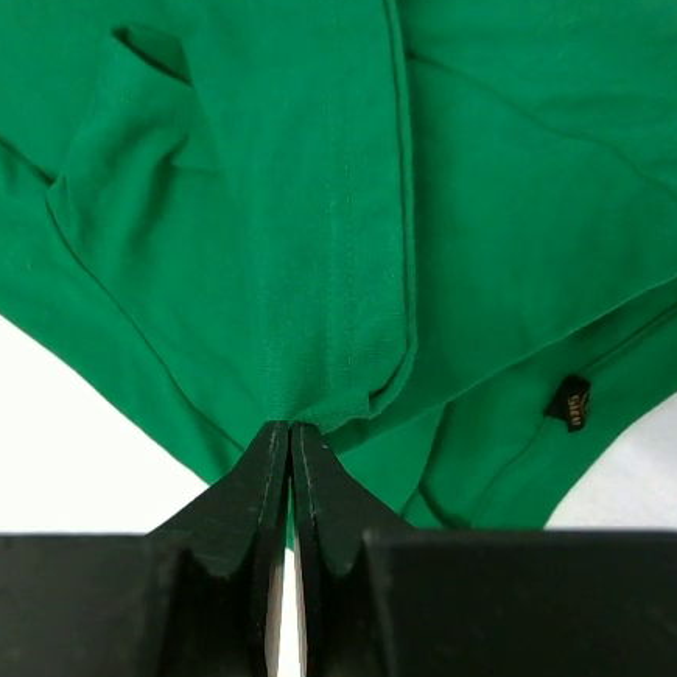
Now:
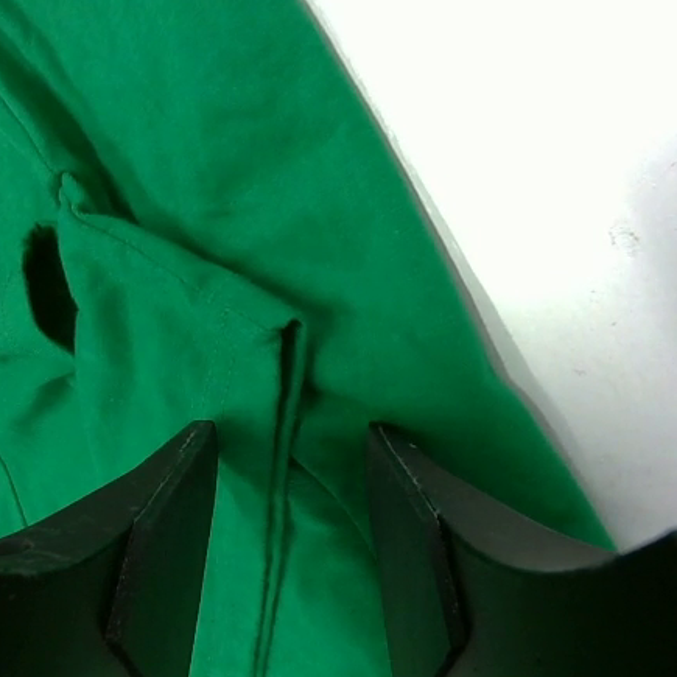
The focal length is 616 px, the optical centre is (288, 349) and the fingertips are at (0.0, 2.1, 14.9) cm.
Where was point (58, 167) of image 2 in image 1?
out of view
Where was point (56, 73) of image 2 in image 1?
out of view
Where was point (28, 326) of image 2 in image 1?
[141, 70]
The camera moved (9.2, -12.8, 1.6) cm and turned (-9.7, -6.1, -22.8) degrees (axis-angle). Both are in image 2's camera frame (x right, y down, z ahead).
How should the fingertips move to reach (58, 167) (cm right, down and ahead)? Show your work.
Match in image 1: out of view, so can't triangulate
Depth by eye ≈ 16.9 cm
Right of the camera = (x - centre x) · depth / focal length = (58 - 288) · 16.9 / 616 = -6.3 cm
Down from the camera = (y - centre y) · depth / focal length = (167 - 349) · 16.9 / 616 = -5.0 cm
Offset = (right, down, depth) - fingertips = (-6.3, -5.0, 16.9) - (0.0, 2.1, 14.9) = (-6.3, -7.1, 2.0) cm
Is that point where the fingertips would close? no
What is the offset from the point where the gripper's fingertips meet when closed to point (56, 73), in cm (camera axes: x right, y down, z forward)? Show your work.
Match in image 1: out of view, so can't triangulate
Depth by eye ≈ 17.0 cm
Right of the camera = (x - centre x) · depth / focal length = (56 - 288) · 17.0 / 616 = -6.4 cm
Down from the camera = (y - centre y) · depth / focal length = (73 - 349) · 17.0 / 616 = -7.6 cm
Offset = (right, down, depth) - fingertips = (-6.4, -7.6, 17.0) - (0.0, 2.1, 14.9) = (-6.4, -9.7, 2.1) cm
Is that point where the fingertips would close? no
